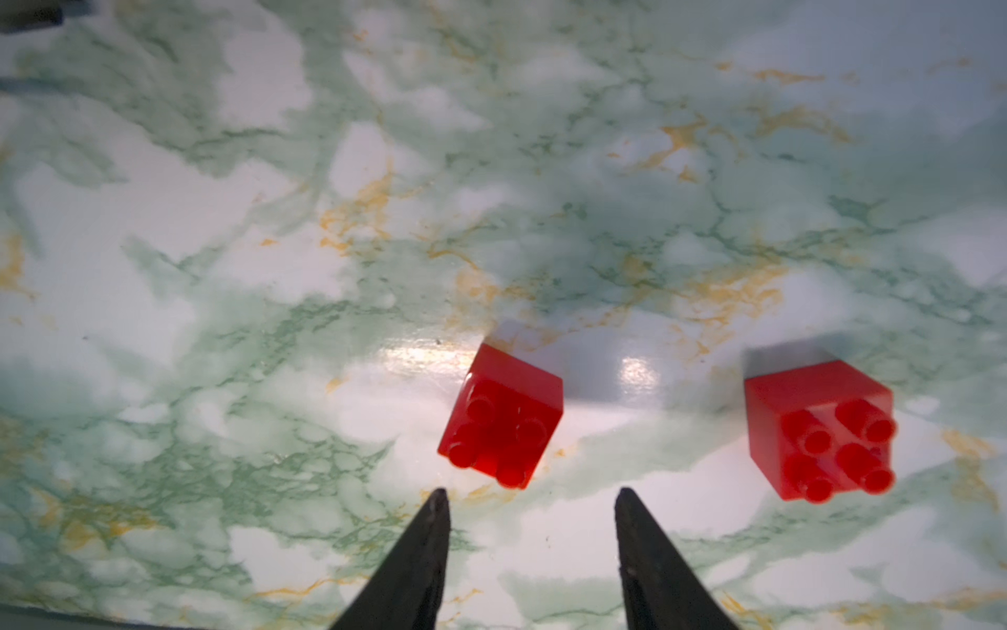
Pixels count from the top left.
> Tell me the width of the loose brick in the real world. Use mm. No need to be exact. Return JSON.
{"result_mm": 30}
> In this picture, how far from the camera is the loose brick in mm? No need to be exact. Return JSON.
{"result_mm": 106}
